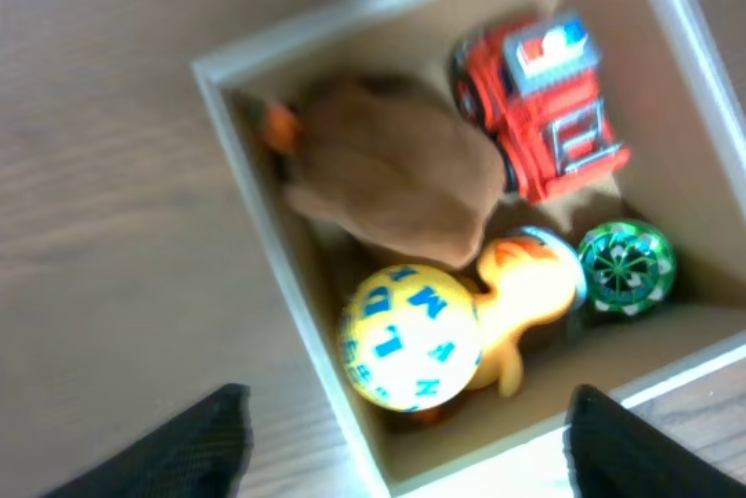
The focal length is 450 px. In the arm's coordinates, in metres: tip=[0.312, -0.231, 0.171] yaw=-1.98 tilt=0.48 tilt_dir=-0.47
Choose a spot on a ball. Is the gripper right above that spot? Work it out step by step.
Ball: pixel (408, 327)
Spot straight below the gripper: (392, 338)
Error right in the image ≈ 0.006 m
Error up in the image ≈ 0.004 m
Image right, in the arm's axes = (cos(yaw), sin(yaw)) = (cos(-1.98), sin(-1.98)) = (-0.398, -0.917)
Image up, in the arm's axes = (-sin(yaw), cos(yaw)) = (0.917, -0.398)
Move = error right × image right + error up × image up = 0.006 × (-0.398, -0.917) + 0.004 × (0.917, -0.398) = (0.001, -0.007) m
New position = tip + move = (0.312, -0.231) + (0.001, -0.007) = (0.313, -0.238) m
Length of the move = √(0.001² + (-0.007)²) = 0.007 m
Lined up (within 0.02 m)? 0.007 < 0.02, so yes
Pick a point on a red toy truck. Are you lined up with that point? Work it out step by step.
Red toy truck: pixel (525, 89)
Spot straight below the gripper: (392, 338)
Error right in the image ≈ 0.062 m
Error up in the image ≈ 0.112 m
Image right, in the arm's axes = (cos(yaw), sin(yaw)) = (cos(-1.98), sin(-1.98)) = (-0.398, -0.917)
Image up, in the arm's axes = (-sin(yaw), cos(yaw)) = (0.917, -0.398)
Move = error right × image right + error up × image up = 0.062 × (-0.398, -0.917) + 0.112 × (0.917, -0.398) = (0.078, -0.101) m
New position = tip + move = (0.312, -0.231) + (0.078, -0.101) = (0.390, -0.332) m
Length of the move = √(0.078² + (-0.101)²) = 0.128 m
Lined up (within 0.02 m)? 0.128 ≥ 0.02, so no
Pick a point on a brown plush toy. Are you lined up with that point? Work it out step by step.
Brown plush toy: pixel (395, 172)
Spot straight below the gripper: (392, 338)
Error right in the image ≈ 0.001 m
Error up in the image ≈ 0.069 m
Image right, in the arm's axes = (cos(yaw), sin(yaw)) = (cos(-1.98), sin(-1.98)) = (-0.398, -0.917)
Image up, in the arm's axes = (-sin(yaw), cos(yaw)) = (0.917, -0.398)
Move = error right × image right + error up × image up = 0.001 × (-0.398, -0.917) + 0.069 × (0.917, -0.398) = (0.063, -0.028) m
New position = tip + move = (0.312, -0.231) + (0.063, -0.028) = (0.375, -0.259) m
Length of the move = √(0.063² + (-0.028)²) = 0.069 m
Lined up (within 0.02 m)? 0.069 ≥ 0.02, so no
